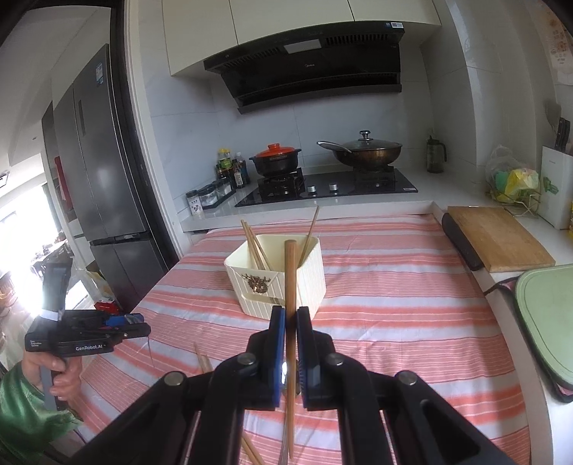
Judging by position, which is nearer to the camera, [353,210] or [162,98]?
[353,210]

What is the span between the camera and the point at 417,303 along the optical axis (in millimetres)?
390

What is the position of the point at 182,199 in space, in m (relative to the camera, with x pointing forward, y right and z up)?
(1.019, -0.486, 0.163)

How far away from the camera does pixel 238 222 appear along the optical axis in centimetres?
91.3

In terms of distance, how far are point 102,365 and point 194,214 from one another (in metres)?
0.777

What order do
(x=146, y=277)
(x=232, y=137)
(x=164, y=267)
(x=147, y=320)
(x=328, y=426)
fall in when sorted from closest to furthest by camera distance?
(x=328, y=426), (x=147, y=320), (x=164, y=267), (x=146, y=277), (x=232, y=137)

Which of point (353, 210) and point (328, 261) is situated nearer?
point (328, 261)

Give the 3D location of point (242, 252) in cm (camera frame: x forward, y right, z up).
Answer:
(47.9, -9.2, -4.1)

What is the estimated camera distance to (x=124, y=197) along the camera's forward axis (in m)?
0.948

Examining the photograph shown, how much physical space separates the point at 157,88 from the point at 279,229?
0.868 meters

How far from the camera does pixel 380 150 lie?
2.758ft

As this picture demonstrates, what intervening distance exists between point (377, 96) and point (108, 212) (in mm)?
1608

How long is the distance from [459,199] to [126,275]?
178.0 centimetres

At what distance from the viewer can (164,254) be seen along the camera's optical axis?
3.381 ft

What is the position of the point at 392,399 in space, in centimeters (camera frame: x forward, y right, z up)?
(5.6, 3.4, -5.3)

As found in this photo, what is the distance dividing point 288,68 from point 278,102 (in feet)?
0.710

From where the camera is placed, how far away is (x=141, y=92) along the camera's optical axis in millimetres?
715

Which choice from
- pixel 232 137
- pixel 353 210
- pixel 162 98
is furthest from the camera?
pixel 232 137

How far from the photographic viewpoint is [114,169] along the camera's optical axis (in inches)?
35.22

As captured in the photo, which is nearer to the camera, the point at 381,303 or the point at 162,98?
the point at 381,303

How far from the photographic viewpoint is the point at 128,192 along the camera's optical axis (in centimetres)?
92.7

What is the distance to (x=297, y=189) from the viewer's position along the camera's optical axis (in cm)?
105.4

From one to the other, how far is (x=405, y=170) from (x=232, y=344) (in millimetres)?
1175
